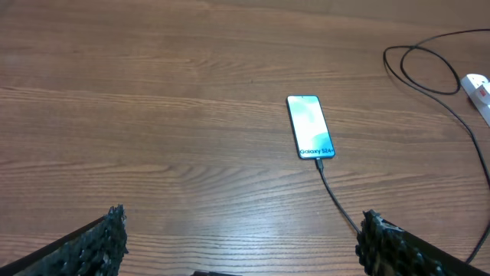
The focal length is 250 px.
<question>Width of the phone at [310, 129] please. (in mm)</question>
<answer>Approximately 75 mm.</answer>
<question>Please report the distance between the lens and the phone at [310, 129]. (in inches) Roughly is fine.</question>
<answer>Somewhere near 21 in.</answer>
